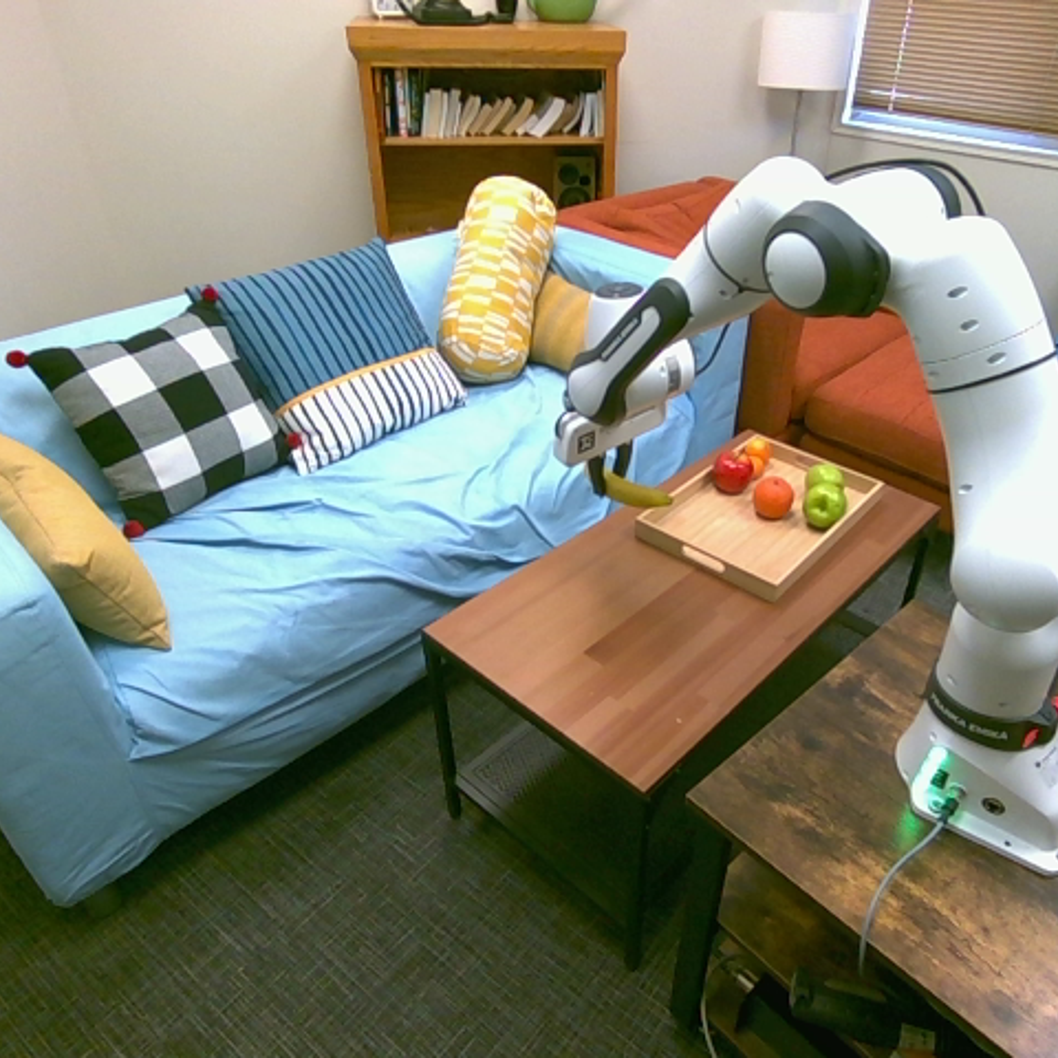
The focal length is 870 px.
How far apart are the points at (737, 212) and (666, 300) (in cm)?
12.2
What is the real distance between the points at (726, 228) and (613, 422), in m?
0.289
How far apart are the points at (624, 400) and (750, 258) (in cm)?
24.5
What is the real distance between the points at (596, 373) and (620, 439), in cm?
24.8
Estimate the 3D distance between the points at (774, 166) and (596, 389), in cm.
33.9
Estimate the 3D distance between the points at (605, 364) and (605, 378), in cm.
1.6
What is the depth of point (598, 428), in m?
1.282
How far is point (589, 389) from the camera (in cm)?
109.7
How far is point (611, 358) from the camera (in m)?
1.060
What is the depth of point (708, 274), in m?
0.952
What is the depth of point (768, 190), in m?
0.868
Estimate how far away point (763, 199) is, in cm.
87.3
